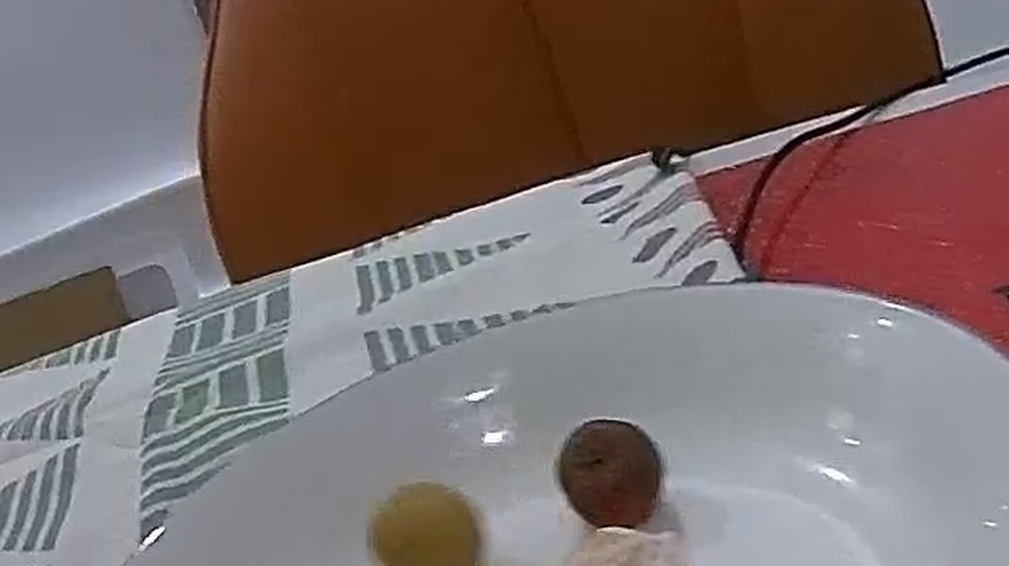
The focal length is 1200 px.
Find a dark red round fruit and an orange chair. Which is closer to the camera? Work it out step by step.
Dark red round fruit: at (608, 473), depth ≈ 27.0 cm
Orange chair: at (568, 13), depth ≈ 77.6 cm
Comparison: 27.0 < 77.6
Closer to the camera: dark red round fruit
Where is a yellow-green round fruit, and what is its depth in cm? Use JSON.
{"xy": [424, 537], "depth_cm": 27.1}
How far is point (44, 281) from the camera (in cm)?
166.8
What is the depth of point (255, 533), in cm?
28.1
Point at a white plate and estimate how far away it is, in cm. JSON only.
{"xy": [921, 398], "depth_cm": 24.3}
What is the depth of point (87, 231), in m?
1.661
